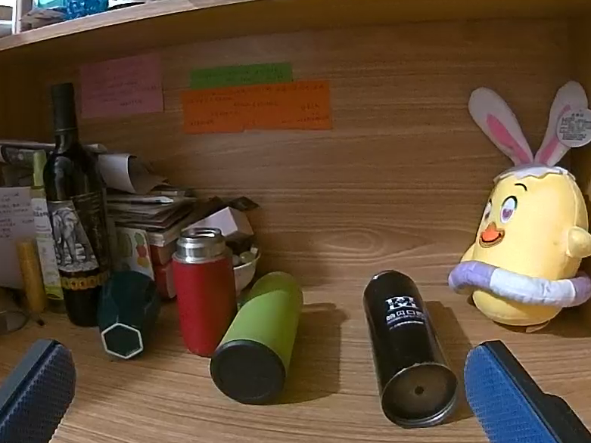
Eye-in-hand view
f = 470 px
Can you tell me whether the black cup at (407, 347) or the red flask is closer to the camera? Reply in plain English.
In the depth comparison of the black cup at (407, 347) and the red flask, the closer one is the black cup.
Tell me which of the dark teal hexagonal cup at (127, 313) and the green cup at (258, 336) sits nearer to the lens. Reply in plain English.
For the dark teal hexagonal cup at (127, 313) versus the green cup at (258, 336), closer to the camera is the green cup.
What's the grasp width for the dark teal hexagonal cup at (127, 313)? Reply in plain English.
Width-wise, the dark teal hexagonal cup at (127, 313) comes in at 6.4cm.
